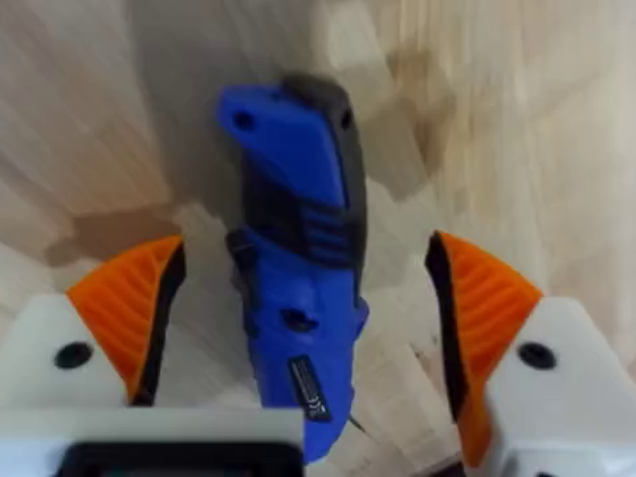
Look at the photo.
Work out how far the screwdriver near (298, 305) is from the camera's viewpoint. No need to be exact. -> 185 mm
If I'm looking through this camera, how far away is point (260, 96)? No need to be exact. -> 157 mm
Q: distance between point (184, 206) and the screwdriver near (298, 305)? No need to be exact. -> 61 mm
Measure how far point (260, 96) and point (448, 437) are from each other. No need to be exact. -> 335 mm
How far from the camera would you say point (114, 237) is? No need to be exact. -> 191 mm
I want to know how far point (114, 237) is from point (121, 56). No need to be exact. -> 72 mm
